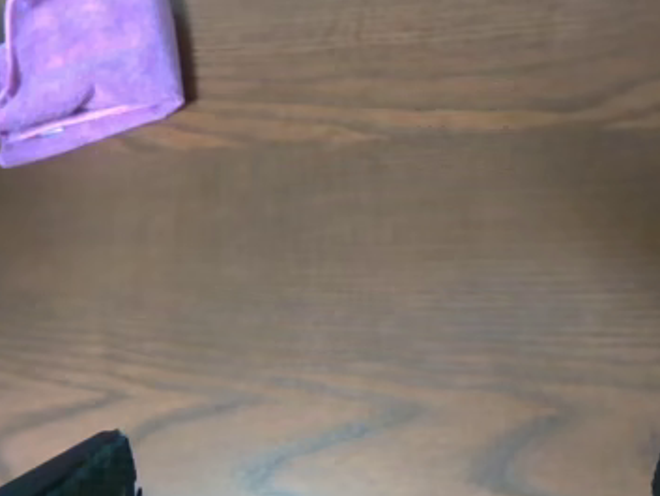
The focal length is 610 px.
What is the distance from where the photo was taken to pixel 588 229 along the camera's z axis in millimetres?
355

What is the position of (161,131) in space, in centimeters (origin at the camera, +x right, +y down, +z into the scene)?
(-12.5, -8.7, 47.3)

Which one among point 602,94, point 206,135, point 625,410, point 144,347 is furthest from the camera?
point 206,135

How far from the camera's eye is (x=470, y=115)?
1.324 feet

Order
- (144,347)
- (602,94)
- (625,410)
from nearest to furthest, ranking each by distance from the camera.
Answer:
(625,410) → (602,94) → (144,347)

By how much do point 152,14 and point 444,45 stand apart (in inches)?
8.67

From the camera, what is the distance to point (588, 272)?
1.136 feet

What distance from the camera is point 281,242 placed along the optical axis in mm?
412

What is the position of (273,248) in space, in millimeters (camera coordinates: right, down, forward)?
(-36, 0, 412)

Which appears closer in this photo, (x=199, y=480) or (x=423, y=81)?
(x=199, y=480)

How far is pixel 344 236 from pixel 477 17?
7.31 inches

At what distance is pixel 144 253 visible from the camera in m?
0.441

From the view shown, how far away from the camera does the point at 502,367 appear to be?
1.124 ft

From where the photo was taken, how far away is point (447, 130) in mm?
405

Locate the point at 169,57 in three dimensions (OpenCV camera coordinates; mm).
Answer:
(-117, -140, 464)

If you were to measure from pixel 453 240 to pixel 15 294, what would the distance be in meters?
0.318

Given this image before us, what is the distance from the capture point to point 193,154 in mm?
459

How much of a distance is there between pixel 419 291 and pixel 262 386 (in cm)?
11.5

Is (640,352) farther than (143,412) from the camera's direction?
No

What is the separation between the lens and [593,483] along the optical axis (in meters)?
0.309

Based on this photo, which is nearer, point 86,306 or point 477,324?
point 477,324

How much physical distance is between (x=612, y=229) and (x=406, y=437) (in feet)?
0.571

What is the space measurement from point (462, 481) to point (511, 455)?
3.1 centimetres
